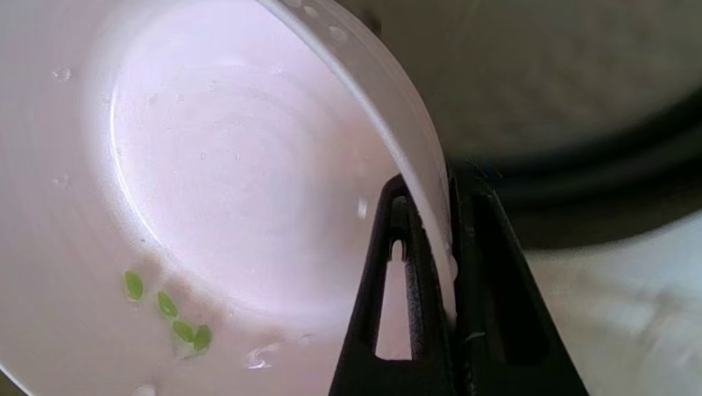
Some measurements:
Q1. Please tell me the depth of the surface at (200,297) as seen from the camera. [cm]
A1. 22.0 cm

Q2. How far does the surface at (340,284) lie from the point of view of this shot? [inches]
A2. 7.9 in

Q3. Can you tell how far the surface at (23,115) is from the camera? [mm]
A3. 187 mm

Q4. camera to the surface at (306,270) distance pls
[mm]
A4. 204 mm

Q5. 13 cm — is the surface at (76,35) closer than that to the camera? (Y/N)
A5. N

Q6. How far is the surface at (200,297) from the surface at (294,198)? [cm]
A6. 6.1 cm

